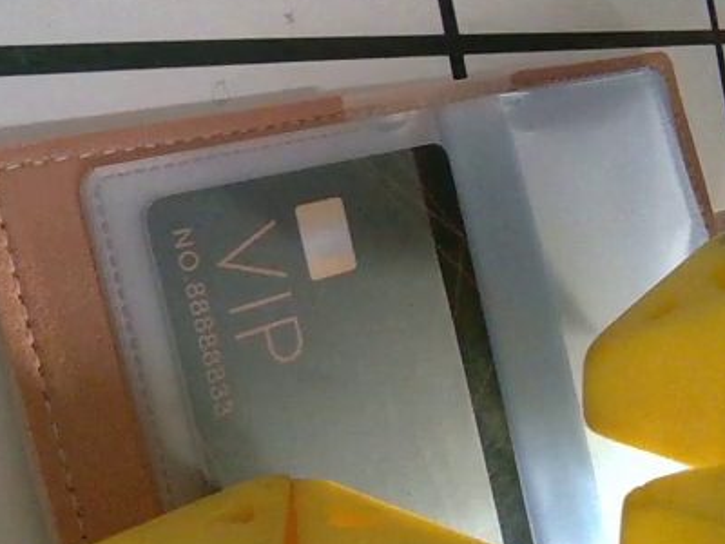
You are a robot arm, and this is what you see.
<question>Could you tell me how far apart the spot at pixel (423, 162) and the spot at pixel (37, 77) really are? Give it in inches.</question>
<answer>2.4</answer>
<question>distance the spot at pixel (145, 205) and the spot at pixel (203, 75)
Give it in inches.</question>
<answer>0.9</answer>
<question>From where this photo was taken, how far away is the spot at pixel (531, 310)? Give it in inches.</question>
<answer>5.2</answer>
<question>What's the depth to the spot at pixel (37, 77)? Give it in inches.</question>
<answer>3.5</answer>
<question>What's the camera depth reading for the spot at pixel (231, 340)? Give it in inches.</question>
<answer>3.8</answer>
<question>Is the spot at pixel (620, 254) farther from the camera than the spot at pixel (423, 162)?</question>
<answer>Yes.</answer>
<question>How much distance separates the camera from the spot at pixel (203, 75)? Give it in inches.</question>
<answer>4.1</answer>
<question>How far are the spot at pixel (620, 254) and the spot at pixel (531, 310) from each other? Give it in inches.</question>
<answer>1.2</answer>
